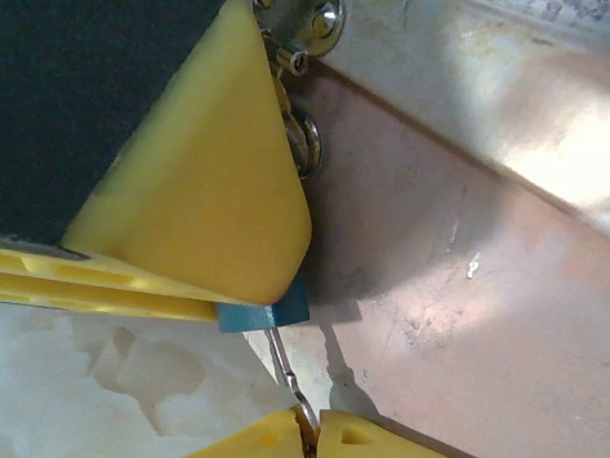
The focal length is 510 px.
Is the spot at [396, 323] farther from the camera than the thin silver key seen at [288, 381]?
No
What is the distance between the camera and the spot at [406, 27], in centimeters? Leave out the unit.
6.7
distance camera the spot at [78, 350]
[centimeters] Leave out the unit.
17.1
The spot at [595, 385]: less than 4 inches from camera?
Yes
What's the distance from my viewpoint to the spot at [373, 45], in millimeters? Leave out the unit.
71
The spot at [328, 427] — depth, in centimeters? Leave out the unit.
8.2
